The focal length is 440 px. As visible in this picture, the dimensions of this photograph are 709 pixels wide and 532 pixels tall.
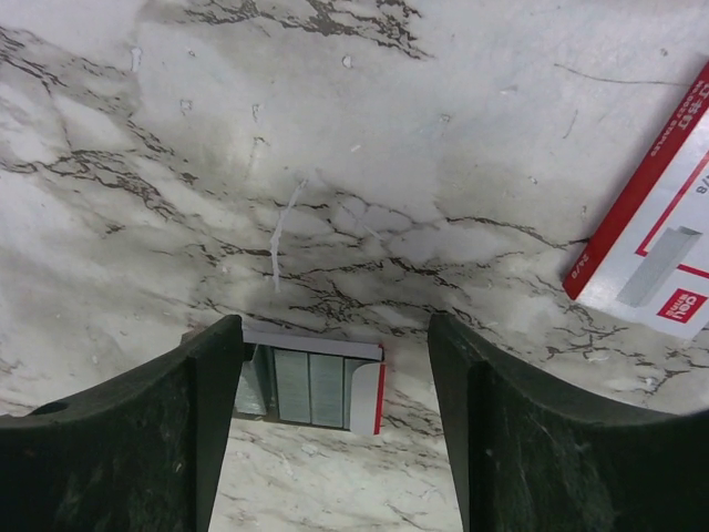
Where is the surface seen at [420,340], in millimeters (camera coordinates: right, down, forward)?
(23, 26, 155)

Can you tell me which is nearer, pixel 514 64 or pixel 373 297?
pixel 514 64

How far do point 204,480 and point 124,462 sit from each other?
0.138ft

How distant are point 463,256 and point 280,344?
0.230ft

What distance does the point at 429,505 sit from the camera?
0.203m

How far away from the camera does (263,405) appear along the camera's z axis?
168mm

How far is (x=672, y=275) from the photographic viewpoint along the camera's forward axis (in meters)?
0.120

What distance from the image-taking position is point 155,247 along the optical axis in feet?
0.490

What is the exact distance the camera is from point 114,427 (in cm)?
6.7

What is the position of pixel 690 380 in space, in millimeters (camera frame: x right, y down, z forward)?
(116, 39, 150)

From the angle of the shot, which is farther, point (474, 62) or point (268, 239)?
point (268, 239)

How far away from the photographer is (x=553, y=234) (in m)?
0.130

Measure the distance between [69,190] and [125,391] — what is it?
0.304 feet

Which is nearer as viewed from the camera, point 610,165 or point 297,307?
point 610,165

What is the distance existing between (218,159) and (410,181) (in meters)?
0.058

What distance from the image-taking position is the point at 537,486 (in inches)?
2.61

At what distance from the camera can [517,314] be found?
0.145m

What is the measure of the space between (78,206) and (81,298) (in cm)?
4.0

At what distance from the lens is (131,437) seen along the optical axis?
0.072 metres

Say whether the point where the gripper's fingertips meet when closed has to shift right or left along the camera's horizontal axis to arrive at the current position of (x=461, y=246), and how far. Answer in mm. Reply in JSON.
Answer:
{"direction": "right", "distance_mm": 39}

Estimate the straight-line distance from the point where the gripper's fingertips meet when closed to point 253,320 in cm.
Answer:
3.3

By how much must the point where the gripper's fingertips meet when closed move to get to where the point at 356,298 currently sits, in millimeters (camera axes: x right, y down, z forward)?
(7, -8, 1)

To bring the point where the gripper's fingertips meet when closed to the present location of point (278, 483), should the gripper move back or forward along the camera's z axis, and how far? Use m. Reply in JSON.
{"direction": "forward", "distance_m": 0.059}

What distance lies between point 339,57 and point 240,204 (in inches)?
2.09

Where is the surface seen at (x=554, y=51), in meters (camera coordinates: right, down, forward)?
(0.049, -0.053, 0.107)
